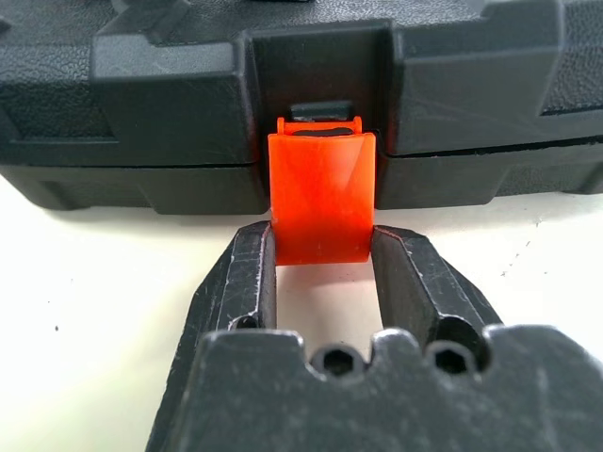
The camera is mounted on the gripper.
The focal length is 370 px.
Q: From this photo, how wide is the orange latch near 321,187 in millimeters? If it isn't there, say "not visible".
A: Roughly 27 millimeters.
